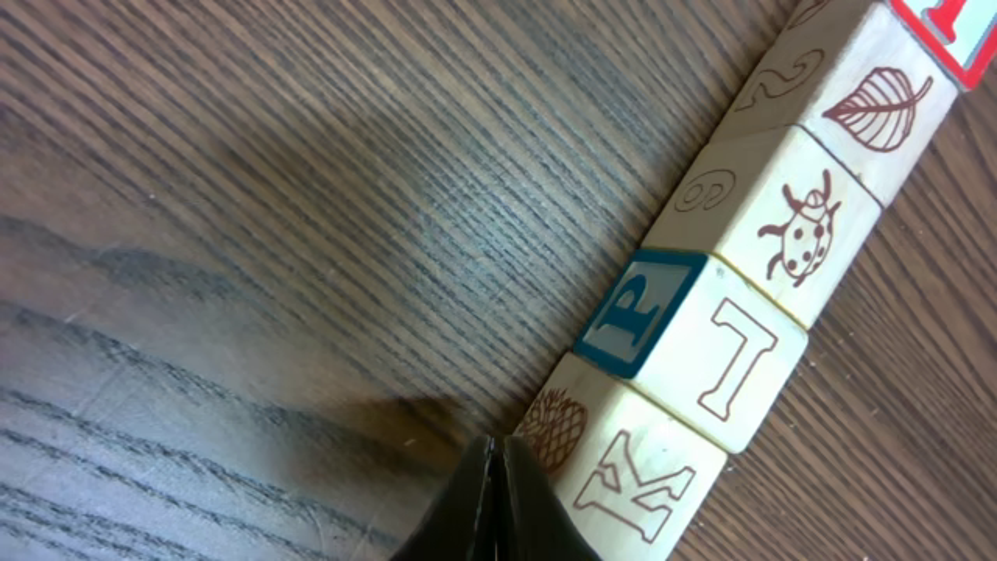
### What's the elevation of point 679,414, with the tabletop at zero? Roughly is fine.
It's 30 millimeters up.

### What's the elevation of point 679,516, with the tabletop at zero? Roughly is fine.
It's 31 millimeters up.

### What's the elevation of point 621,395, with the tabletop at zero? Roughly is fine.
Its height is 30 millimeters.

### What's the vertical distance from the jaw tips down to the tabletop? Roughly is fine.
The tips are 23 millimeters up.

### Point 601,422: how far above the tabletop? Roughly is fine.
Its height is 30 millimeters.

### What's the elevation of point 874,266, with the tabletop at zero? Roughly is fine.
Its height is 0 millimeters.

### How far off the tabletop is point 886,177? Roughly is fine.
It's 30 millimeters up.

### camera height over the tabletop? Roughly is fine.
The camera is at 112 millimeters.

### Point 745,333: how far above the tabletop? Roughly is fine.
Its height is 30 millimeters.

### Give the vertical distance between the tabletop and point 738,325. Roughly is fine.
It's 30 millimeters up.

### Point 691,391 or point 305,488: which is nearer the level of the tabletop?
Point 305,488 is lower.

